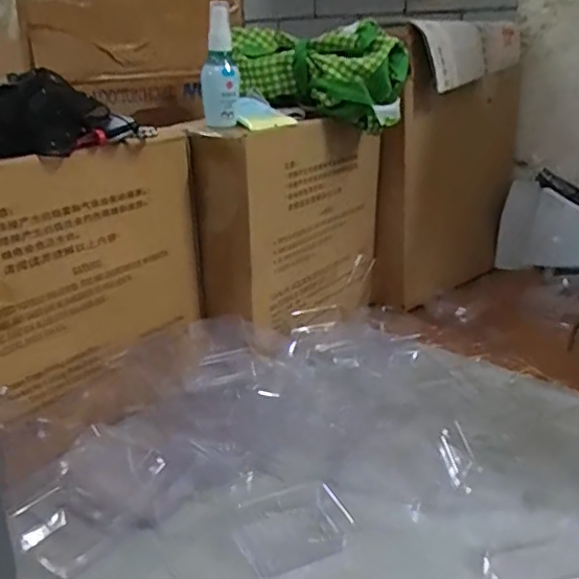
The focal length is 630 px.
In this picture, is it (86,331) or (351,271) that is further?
(351,271)

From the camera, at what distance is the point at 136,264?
0.620m

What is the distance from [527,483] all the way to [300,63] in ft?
1.647

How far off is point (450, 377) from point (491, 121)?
47.1cm

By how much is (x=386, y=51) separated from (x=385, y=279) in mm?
318

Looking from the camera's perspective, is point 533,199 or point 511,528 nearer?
point 511,528

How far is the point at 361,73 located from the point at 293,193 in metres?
0.153

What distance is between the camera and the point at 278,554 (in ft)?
1.527

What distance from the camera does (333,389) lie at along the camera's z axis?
65.3 centimetres

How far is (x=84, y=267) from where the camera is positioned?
0.566 metres

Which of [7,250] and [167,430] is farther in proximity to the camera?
[167,430]

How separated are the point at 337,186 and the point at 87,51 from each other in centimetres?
40.0

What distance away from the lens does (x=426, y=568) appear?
0.457 metres

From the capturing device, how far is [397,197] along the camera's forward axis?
0.858m

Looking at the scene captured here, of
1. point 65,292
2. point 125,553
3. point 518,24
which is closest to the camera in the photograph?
point 125,553

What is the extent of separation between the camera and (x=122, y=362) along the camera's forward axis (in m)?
0.626

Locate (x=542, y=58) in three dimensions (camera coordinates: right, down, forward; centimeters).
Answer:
(41.1, -37.6, 102.0)

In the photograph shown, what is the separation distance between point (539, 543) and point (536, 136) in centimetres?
78.5

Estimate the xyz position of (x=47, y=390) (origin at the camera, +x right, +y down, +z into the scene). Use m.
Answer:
(-0.217, 0.090, 0.563)

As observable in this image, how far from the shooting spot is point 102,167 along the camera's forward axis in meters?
0.556

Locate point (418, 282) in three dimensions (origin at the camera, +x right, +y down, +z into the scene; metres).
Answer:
(0.186, -0.010, 0.909)

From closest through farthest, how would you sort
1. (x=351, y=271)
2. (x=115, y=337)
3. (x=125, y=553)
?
(x=125, y=553) → (x=115, y=337) → (x=351, y=271)

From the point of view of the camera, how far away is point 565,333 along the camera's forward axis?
31.55 inches
